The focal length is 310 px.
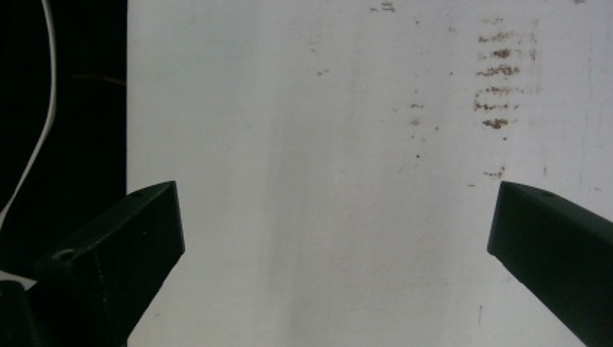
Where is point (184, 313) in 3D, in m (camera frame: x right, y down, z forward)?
(-0.079, 0.091, 0.205)

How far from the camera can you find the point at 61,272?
0.054 m

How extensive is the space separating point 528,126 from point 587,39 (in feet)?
0.218

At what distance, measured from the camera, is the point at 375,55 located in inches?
7.80

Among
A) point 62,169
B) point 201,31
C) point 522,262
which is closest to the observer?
point 522,262

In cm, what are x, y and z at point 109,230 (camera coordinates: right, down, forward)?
(-4.1, 1.2, 6.4)

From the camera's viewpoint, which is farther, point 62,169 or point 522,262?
point 62,169

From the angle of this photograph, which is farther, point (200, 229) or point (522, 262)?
point (200, 229)

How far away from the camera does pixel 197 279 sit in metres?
0.204

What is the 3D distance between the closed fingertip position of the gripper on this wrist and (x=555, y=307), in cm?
6.8

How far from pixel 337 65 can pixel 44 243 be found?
0.984 ft

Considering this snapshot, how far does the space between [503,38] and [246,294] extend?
0.772 feet

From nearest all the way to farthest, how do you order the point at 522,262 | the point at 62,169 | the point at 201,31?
1. the point at 522,262
2. the point at 201,31
3. the point at 62,169

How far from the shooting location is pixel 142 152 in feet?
0.647

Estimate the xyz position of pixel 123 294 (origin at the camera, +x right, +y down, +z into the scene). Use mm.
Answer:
(-39, 26, 67)

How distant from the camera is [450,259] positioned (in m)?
0.209

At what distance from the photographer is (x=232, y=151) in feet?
0.653

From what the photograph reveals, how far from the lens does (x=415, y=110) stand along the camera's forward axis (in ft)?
0.661

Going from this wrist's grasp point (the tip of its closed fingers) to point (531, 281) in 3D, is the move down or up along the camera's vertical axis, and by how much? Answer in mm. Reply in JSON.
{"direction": "down", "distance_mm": 20}

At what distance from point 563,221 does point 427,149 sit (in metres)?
0.136

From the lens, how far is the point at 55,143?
0.276m

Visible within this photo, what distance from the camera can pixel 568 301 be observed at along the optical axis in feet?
0.233

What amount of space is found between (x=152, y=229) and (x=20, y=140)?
29.0 cm

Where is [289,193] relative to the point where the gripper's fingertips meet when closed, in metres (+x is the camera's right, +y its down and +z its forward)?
(-0.019, 0.004, 0.090)

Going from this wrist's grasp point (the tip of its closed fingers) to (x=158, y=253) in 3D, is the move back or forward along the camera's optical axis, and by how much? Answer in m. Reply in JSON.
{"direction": "back", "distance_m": 0.031}

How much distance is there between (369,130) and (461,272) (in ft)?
0.375

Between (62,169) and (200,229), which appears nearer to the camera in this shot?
(200,229)
